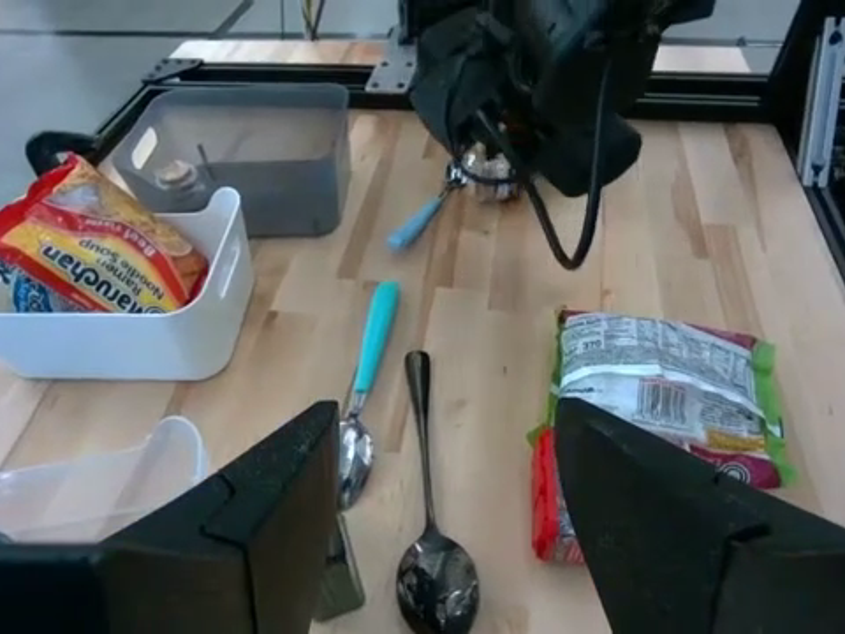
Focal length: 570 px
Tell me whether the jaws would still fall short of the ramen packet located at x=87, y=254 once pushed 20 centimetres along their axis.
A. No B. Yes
B
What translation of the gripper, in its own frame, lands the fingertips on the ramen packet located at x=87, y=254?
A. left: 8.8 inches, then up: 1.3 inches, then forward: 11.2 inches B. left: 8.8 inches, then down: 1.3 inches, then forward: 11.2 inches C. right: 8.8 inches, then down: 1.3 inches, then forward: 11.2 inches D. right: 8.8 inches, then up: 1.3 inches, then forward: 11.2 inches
B
